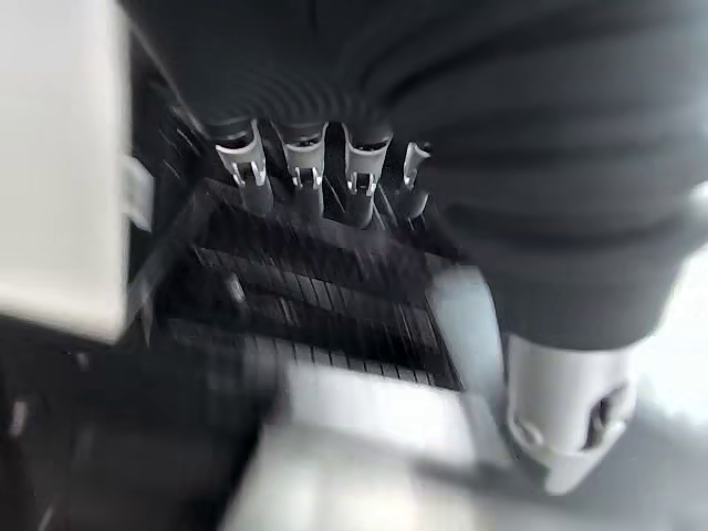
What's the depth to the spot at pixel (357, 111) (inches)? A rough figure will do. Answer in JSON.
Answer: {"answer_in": 3}
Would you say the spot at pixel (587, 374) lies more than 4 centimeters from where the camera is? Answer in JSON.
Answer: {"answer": true}
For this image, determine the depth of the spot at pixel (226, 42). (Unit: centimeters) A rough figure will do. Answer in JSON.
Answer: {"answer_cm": 6}
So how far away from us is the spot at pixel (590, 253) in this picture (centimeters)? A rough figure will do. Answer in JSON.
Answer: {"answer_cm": 6}
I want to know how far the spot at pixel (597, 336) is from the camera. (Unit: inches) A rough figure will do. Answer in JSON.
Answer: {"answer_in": 3}
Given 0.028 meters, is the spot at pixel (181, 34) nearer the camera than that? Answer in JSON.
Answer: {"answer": false}
